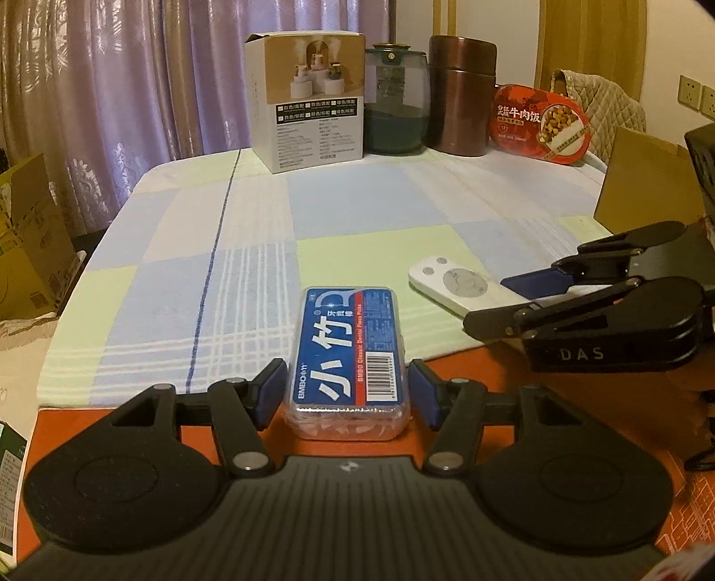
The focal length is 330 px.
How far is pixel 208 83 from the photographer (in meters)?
1.000

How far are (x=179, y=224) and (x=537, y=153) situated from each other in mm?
565

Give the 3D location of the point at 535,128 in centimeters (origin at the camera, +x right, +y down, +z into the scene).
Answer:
(32.4, -27.4, 47.3)

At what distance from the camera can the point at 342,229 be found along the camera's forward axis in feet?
0.980

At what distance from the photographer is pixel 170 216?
1.063 feet

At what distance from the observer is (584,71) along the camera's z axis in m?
0.517

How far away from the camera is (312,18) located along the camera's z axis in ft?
3.094

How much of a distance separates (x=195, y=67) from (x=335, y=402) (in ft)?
4.277

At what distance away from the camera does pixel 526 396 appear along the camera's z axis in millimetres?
84

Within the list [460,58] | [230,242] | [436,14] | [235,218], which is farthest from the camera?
[436,14]

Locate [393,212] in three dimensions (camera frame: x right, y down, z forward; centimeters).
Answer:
(4.3, -7.1, 32.3)

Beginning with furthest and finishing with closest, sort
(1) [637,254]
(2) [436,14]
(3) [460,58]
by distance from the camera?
(2) [436,14], (3) [460,58], (1) [637,254]

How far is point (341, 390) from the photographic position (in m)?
0.135

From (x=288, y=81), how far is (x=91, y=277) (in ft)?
0.986

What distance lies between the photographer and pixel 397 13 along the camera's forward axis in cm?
96.2

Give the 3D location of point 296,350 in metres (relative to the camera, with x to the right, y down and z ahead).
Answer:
(-0.025, 0.030, 0.150)

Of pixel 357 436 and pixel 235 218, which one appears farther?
pixel 235 218

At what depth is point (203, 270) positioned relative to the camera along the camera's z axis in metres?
0.251

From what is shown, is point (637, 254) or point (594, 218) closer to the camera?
point (637, 254)

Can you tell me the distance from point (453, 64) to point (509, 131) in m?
0.164

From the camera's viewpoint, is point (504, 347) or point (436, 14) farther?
point (436, 14)

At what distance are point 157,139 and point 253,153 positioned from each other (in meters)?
0.936

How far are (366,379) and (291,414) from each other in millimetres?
35
